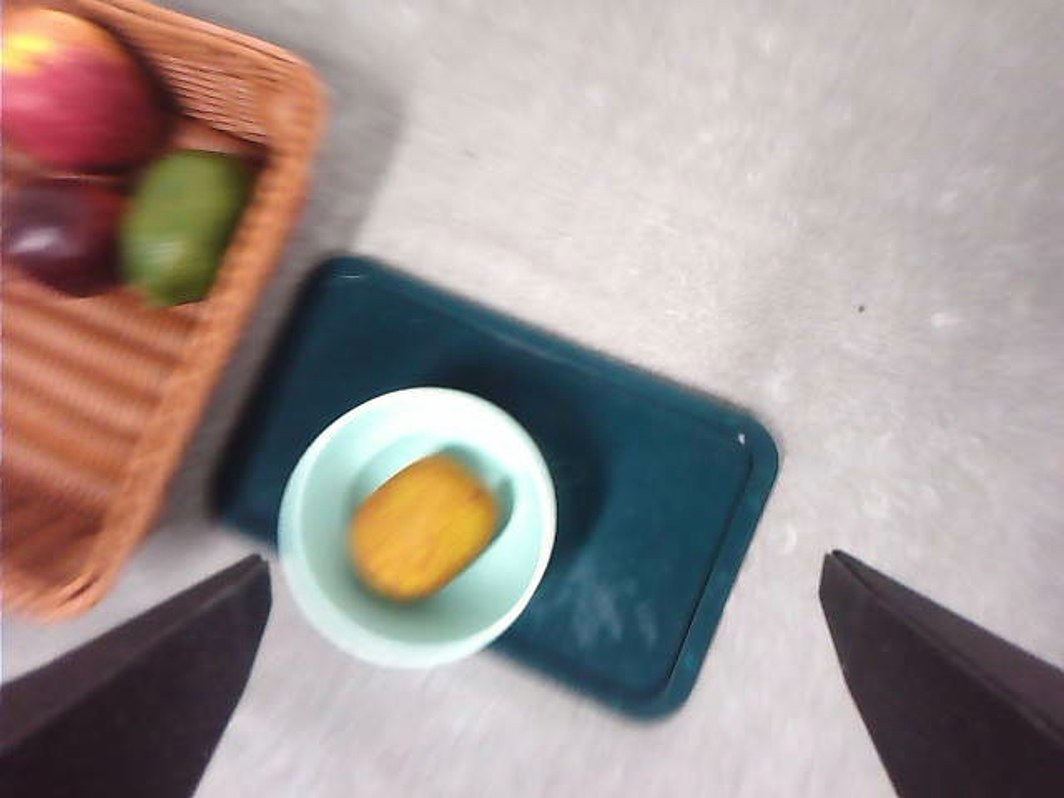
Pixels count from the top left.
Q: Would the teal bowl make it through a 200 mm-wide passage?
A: yes
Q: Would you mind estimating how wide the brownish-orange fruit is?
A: roughly 73 mm
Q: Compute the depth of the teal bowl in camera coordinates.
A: roughly 348 mm
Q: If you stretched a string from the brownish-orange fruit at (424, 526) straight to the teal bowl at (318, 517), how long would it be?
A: roughly 50 mm
